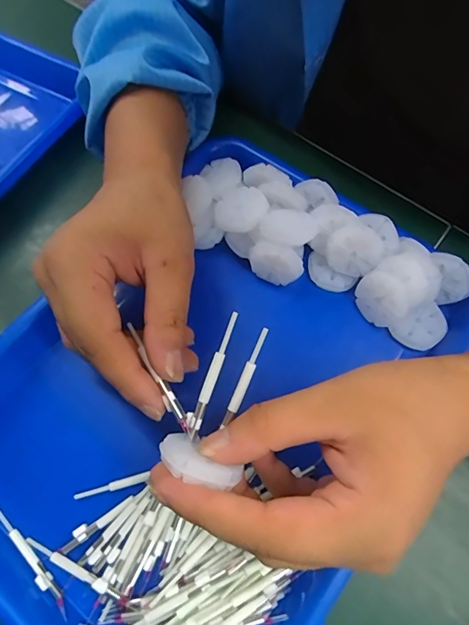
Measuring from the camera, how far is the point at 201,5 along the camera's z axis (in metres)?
0.301

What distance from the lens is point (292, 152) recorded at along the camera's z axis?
1.195 ft

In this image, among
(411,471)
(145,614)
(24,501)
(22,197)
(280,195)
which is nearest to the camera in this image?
(411,471)

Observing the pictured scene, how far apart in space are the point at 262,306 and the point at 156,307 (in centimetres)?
12.0

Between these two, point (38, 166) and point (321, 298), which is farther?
point (38, 166)

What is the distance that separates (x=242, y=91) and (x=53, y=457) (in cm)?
33.2

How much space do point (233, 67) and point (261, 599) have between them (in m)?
0.384

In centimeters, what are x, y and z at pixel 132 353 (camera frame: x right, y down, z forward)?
(-4.8, 2.0, 19.1)

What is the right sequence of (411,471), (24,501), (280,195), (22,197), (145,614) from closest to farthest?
(411,471)
(145,614)
(24,501)
(280,195)
(22,197)

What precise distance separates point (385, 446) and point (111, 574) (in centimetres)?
17.3

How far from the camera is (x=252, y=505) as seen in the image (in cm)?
15.8

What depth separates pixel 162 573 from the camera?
0.228 metres

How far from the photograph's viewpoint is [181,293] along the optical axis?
0.210 m

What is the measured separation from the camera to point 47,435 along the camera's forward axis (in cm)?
26.4

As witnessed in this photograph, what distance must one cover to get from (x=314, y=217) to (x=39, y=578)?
10.89 inches

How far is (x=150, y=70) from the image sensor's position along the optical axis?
0.266 metres

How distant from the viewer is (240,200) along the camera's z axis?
0.962 feet

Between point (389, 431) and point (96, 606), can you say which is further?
point (96, 606)

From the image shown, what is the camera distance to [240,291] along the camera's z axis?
30.6 cm

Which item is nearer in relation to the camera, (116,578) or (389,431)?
(389,431)

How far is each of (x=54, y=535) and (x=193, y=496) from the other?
13.1 centimetres

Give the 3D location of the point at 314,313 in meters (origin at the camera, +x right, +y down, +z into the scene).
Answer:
(0.060, 0.001, 0.306)

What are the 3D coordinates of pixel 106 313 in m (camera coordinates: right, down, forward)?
(-0.059, 0.000, 0.188)
